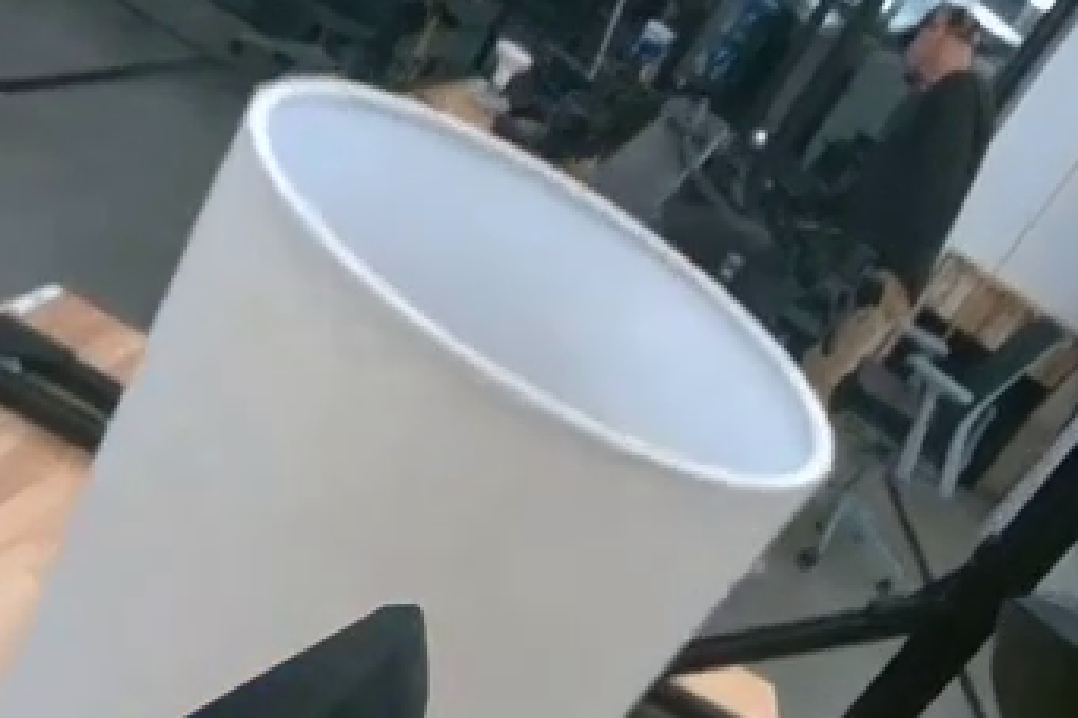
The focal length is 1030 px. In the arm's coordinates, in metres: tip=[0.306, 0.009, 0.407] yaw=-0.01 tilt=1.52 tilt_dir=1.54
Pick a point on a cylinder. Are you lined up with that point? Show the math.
Cylinder: at (441, 491)
Where the gripper would land if lowered vertically: below the picture
Error right in the picture: about -0.030 m
Error up in the picture: about 0.078 m
Picture right, in the arm's axes = (cos(yaw), sin(yaw)) = (cos(-0.01), sin(-0.01)) = (1.000, -0.010)
Picture up, in the arm's axes = (-sin(yaw), cos(yaw)) = (0.010, 1.000)
Move = error right * picture right + error up * picture up = -0.030 * (1.000, -0.010) + 0.078 * (0.010, 1.000) = (-0.029, 0.078) m
Target = tip + move = (0.306, 0.009) + (-0.029, 0.078) = (0.277, 0.087) m
Length of the move = sqrt((-0.029)^2 + 0.078^2) = 0.083 m
Lined up (within 0.02 m)? 0.083 >= 0.02, so no
